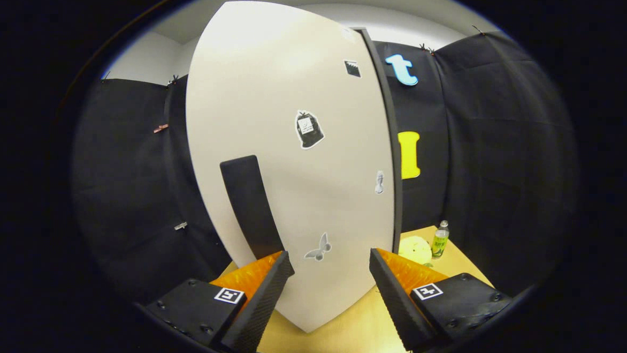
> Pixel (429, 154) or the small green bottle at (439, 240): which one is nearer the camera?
The small green bottle at (439, 240)
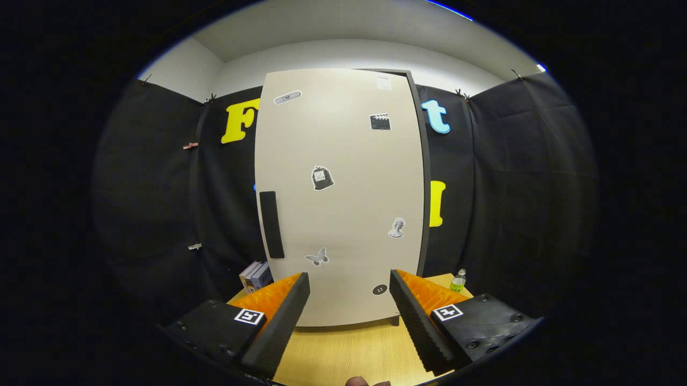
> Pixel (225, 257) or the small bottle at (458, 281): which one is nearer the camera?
The small bottle at (458, 281)
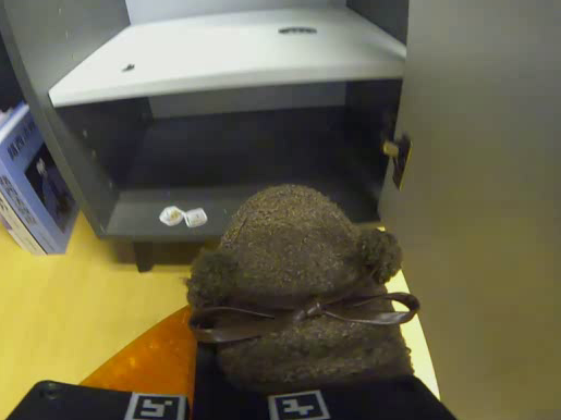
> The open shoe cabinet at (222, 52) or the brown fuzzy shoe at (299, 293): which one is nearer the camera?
The brown fuzzy shoe
